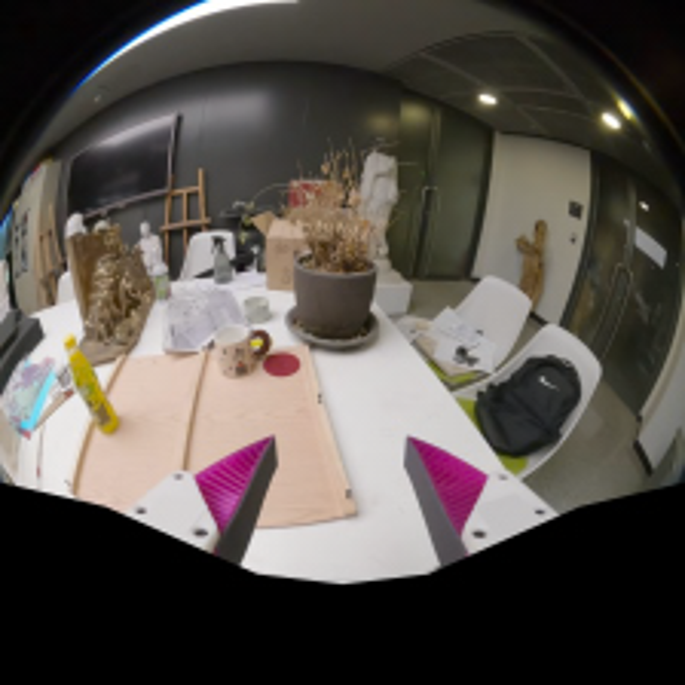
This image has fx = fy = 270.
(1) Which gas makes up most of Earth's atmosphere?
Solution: Nitrogen
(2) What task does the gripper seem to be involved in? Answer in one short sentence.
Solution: The open, empty gripper seems to be getting ready to handle something on the cluttered table.
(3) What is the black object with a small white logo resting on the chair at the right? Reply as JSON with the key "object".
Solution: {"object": "backpack"}
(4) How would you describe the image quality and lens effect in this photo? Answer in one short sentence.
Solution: It is a slightly soft, low-resolution fisheye image with curved distortion and black edges.
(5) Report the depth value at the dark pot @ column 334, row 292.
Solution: 63.8 cm.
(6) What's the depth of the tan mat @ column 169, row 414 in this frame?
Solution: 45.9 cm.
